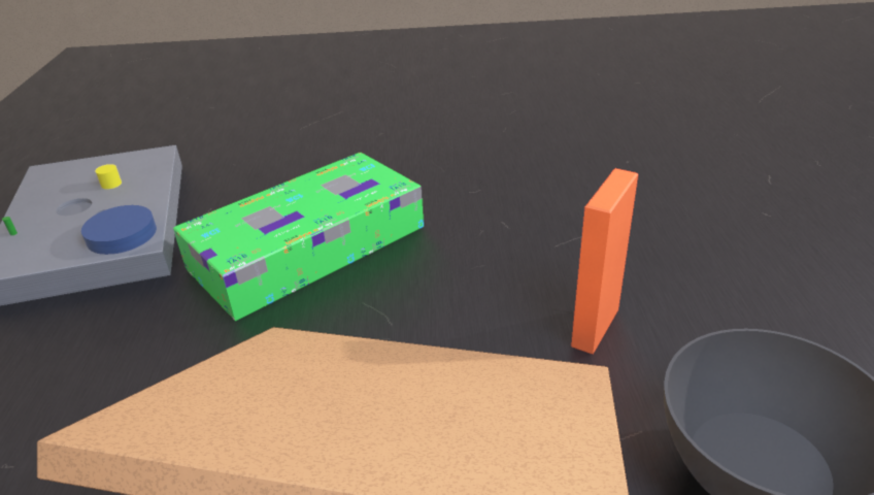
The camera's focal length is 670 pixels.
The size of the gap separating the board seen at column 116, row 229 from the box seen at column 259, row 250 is 0.4 inches.
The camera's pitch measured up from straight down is 55 degrees.
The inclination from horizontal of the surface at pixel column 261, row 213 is 0 degrees.
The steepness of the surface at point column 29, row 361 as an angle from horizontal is 0 degrees.
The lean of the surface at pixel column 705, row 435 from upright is 90 degrees.
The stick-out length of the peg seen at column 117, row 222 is 0.4 inches.
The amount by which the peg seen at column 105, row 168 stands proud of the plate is 0.5 inches.
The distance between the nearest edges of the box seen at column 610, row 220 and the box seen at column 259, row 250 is 5.0 inches.
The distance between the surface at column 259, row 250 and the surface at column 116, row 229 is 3.9 inches.
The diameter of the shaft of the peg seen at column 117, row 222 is 1.6 inches.
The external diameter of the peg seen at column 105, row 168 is 0.5 inches.
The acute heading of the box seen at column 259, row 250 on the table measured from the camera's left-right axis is 41 degrees.
